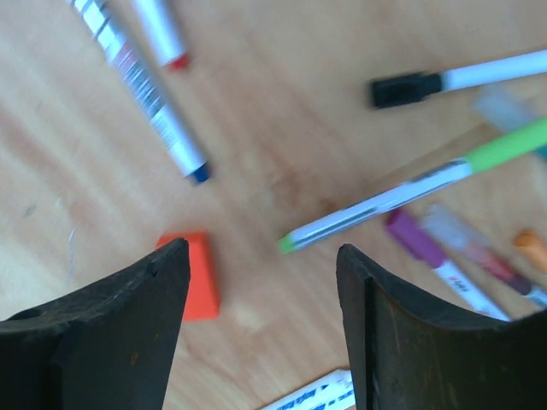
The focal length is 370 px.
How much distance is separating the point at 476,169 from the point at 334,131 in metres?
0.069

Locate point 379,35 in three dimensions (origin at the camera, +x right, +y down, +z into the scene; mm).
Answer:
(47, -76, 162)

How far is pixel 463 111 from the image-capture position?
0.176m

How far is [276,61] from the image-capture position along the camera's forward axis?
0.166 metres

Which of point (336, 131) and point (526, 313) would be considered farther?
point (526, 313)

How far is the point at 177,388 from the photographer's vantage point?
0.813 ft

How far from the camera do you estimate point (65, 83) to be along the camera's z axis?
0.169 metres

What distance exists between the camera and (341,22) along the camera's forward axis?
16.0cm

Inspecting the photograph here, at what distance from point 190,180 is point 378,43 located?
4.37 inches

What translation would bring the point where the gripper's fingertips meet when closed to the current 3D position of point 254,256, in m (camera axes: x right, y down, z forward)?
(-0.006, 0.012, 0.058)

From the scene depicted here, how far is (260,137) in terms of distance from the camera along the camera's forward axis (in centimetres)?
18.0

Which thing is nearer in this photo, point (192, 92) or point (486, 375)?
point (486, 375)

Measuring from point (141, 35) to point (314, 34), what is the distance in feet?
0.250

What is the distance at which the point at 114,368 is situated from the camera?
0.266ft

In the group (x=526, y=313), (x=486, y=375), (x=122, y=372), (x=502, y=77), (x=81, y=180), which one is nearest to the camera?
(x=486, y=375)

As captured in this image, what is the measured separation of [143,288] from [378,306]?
0.061m

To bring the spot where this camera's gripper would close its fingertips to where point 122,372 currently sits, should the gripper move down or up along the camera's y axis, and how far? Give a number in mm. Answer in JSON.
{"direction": "down", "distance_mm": 22}

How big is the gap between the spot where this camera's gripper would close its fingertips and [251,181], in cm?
5.0

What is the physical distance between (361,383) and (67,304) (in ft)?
0.266

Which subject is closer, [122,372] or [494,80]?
[122,372]

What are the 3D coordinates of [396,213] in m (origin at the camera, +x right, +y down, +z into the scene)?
(0.065, 0.005, 0.192)

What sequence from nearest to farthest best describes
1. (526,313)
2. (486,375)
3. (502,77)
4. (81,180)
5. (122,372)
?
(486,375)
(122,372)
(502,77)
(81,180)
(526,313)

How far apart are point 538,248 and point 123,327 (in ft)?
0.700

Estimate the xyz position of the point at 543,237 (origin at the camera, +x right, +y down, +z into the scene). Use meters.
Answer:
(0.153, 0.018, 0.205)

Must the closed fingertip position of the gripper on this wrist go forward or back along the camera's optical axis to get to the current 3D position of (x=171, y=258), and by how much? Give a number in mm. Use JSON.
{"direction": "back", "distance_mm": 26}

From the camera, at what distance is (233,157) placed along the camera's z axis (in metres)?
0.184

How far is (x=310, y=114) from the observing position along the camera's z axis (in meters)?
0.176
